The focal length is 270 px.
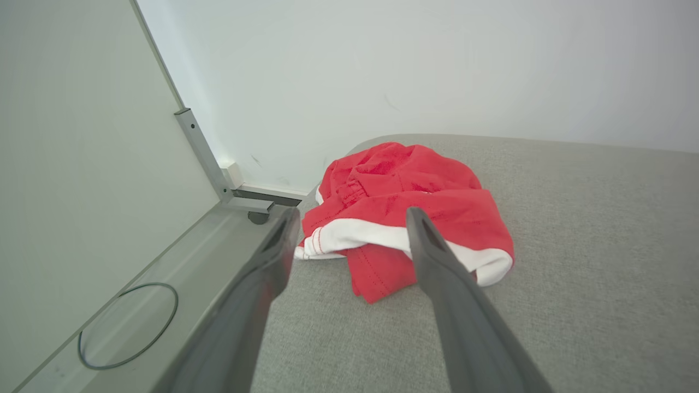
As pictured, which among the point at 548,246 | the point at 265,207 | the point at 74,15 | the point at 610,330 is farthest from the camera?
the point at 265,207

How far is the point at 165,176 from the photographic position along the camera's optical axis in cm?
67.4

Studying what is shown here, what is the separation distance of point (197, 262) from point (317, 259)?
686 mm

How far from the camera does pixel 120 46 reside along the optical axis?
548 mm

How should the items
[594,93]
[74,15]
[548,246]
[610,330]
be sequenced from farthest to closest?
[74,15]
[594,93]
[548,246]
[610,330]

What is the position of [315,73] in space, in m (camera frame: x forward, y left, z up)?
(0.587, 0.076, 0.303)

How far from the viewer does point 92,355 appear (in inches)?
22.36

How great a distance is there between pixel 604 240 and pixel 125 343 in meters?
0.869

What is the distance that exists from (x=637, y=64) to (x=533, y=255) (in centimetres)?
43.9

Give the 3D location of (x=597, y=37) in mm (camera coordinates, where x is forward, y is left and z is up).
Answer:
(386, -388, 268)

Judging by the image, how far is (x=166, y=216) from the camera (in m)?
0.688

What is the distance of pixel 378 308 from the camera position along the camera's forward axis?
0.202 meters

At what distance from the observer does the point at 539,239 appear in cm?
22.0

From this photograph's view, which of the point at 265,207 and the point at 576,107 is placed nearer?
the point at 576,107

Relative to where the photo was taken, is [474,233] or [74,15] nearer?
[474,233]

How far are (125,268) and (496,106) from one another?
2.907 feet

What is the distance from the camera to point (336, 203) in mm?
245

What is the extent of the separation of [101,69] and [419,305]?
0.752 metres

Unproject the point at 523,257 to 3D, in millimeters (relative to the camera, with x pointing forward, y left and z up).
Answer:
(209, -141, -40)

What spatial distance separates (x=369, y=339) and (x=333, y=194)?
131 mm

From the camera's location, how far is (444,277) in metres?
0.074

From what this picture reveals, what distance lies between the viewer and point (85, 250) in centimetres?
53.2

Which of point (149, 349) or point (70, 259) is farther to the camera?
point (149, 349)
